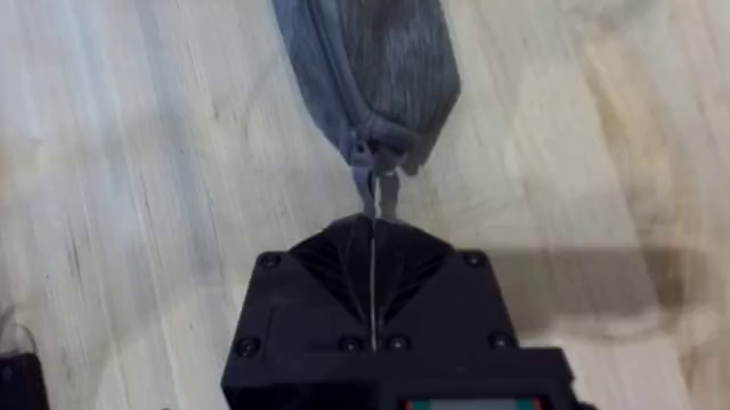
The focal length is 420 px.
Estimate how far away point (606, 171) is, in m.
0.22
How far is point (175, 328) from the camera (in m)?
0.27
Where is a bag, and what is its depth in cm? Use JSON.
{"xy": [368, 46], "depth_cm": 20.2}
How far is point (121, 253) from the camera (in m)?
0.27
